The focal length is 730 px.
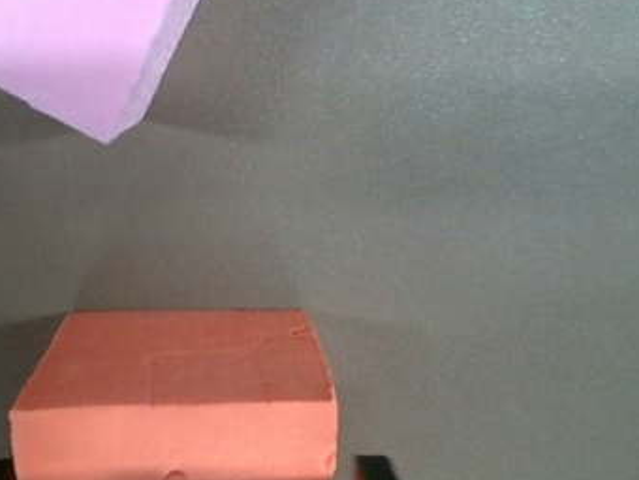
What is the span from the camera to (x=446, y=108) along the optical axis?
186 mm

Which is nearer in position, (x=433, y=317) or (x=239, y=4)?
(x=239, y=4)

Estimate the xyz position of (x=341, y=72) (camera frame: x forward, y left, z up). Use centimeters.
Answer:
(18.0, -0.5, 4.1)

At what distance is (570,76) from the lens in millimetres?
188

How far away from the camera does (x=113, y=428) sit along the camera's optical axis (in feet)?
0.44

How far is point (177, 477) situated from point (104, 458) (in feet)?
0.05

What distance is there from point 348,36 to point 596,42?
0.203 feet

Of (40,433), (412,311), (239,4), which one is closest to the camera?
(40,433)

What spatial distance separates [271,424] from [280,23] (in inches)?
3.75

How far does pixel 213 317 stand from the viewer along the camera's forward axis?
0.18 meters

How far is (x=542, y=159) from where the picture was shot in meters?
0.19

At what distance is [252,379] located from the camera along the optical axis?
0.488ft

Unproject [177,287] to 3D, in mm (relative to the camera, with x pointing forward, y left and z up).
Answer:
(186, 37, -12)

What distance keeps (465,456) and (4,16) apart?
16.2cm

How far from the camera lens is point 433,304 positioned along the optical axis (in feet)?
0.64

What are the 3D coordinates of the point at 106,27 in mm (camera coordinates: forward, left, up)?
(113, 34, 34)

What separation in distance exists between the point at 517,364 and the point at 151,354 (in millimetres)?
100

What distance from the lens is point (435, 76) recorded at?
184 millimetres

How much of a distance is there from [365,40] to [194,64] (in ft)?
0.14

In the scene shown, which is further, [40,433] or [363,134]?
[363,134]

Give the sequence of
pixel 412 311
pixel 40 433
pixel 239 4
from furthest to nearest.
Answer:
pixel 412 311, pixel 239 4, pixel 40 433

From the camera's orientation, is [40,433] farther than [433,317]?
No

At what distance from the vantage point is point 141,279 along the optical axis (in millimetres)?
184
